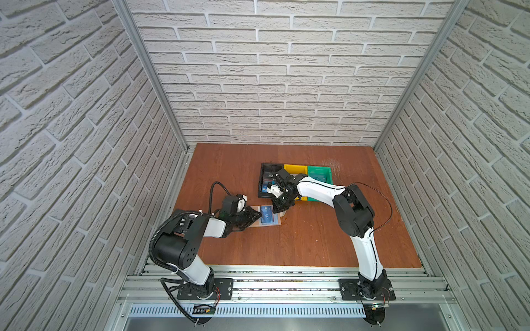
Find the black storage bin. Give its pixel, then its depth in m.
(267, 171), 1.096 m
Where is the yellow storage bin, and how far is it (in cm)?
(300, 169), 104.3 cm
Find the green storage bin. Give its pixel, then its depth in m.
(322, 173), 1.186 m
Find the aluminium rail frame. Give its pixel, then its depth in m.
(159, 283), 0.690 m
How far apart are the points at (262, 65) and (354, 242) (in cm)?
81.1
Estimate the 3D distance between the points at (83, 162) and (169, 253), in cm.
39.2
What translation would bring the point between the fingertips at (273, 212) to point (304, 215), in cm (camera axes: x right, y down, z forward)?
14.6, 1.6, 0.7
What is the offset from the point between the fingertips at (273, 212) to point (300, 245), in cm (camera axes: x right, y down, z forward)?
11.7, 12.5, -9.0
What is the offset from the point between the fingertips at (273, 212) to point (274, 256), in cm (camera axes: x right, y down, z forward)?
0.4, 15.7, -11.7
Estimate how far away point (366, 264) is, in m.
0.63
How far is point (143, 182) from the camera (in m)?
0.86
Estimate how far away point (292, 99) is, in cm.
104.0
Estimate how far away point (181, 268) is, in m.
0.52
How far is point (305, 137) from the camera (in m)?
1.24
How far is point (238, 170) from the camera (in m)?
1.13
